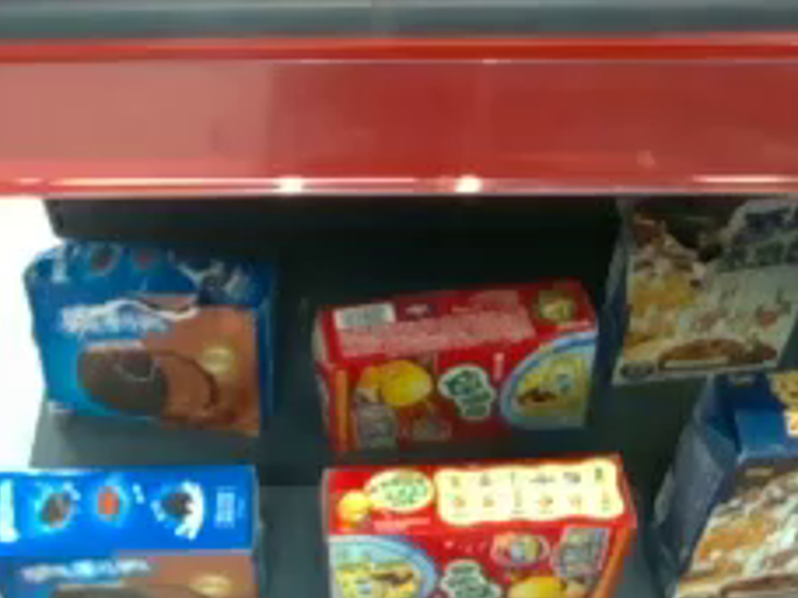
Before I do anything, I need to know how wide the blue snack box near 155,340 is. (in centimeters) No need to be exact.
roughly 13 cm
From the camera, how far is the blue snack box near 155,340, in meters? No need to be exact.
Somewhere near 0.63 m.
